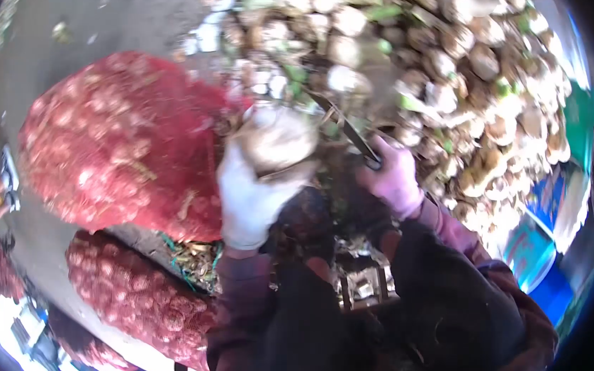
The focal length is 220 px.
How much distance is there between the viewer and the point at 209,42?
0.320 m

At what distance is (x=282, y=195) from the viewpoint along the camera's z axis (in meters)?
0.193

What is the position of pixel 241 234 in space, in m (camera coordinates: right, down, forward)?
(-0.054, 0.049, 0.205)

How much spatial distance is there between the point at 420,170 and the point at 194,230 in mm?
511

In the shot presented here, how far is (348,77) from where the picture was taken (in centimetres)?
28.4

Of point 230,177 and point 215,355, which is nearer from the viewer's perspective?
point 230,177

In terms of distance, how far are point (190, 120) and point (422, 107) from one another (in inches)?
15.99

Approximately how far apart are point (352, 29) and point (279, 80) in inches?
6.40

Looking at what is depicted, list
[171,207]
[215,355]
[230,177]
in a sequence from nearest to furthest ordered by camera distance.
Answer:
[230,177]
[215,355]
[171,207]

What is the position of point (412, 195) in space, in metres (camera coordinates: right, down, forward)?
(0.159, 0.015, 0.268)

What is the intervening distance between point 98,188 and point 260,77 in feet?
1.301

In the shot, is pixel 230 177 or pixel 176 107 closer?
pixel 230 177

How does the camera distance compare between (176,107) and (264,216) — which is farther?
(176,107)

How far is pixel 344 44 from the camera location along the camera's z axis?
0.265 m

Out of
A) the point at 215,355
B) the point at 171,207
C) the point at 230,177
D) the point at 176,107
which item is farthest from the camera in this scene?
the point at 171,207

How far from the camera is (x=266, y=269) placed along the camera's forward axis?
9.73 inches

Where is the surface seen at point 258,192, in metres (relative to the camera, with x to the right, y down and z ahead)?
(-0.035, 0.006, 0.193)

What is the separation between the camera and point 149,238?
20.72 inches

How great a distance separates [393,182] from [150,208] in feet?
1.693

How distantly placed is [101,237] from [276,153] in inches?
26.71

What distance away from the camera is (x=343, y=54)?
28.1cm

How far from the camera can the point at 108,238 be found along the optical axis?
0.474 m

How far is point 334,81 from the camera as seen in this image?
0.285 m
